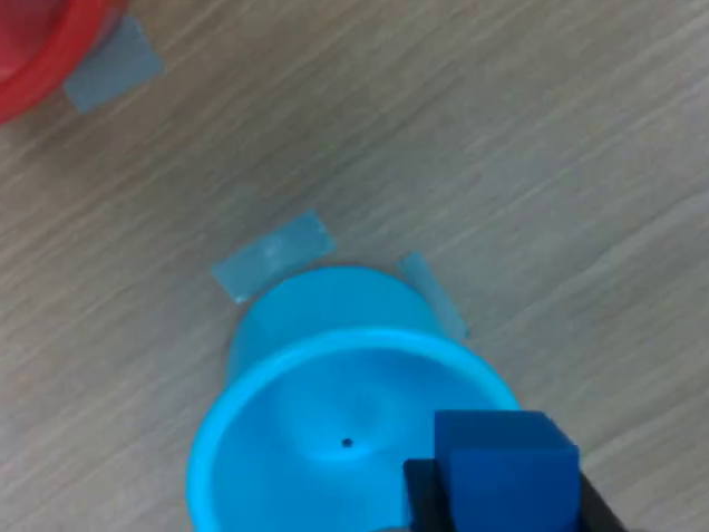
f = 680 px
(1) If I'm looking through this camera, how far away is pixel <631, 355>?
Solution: Roughly 28.3 centimeters.
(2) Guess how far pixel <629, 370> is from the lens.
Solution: Roughly 28.6 centimeters.
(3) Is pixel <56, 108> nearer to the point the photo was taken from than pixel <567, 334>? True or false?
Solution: True.
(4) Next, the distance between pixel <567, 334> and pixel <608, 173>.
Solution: Roughly 6.6 centimeters.
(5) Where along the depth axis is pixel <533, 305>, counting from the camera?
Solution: Roughly 26.9 centimeters.
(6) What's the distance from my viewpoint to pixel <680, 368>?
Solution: Roughly 28.9 centimeters.
